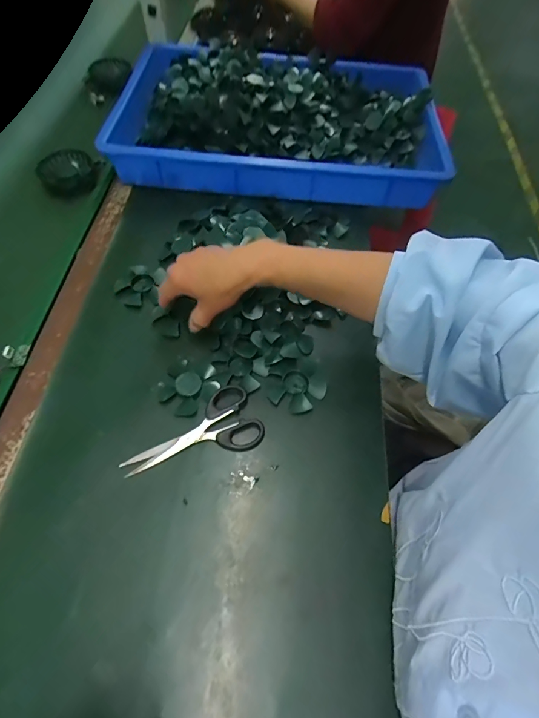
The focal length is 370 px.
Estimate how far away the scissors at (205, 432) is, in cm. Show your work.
Edge pixels: (119, 467), (247, 397)
Actual size across the view ≈ 16.1 cm
Apparent size = √((247 − 119)² + (467 − 397)²) = 146 px
Distance from the camera = focal length × actual size ÷ apparent size = 370 × 16.1 ÷ 146 = 40.8 cm
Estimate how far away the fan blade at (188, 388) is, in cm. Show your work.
Edge pixels: (214, 366), (174, 413)
Actual size across the view ≈ 7.4 cm
Apparent size = √((214 − 174)² + (413 − 366)²) = 62 px
Distance from the camera = focal length × actual size ÷ apparent size = 370 × 7.4 ÷ 62 = 44.2 cm
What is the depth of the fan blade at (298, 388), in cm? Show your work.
Edge pixels: (265, 386), (327, 386)
Actual size across the view ≈ 7.4 cm
Apparent size = 327 − 265 = 62 px
Distance from the camera = focal length × actual size ÷ apparent size = 370 × 7.4 ÷ 62 = 44.2 cm
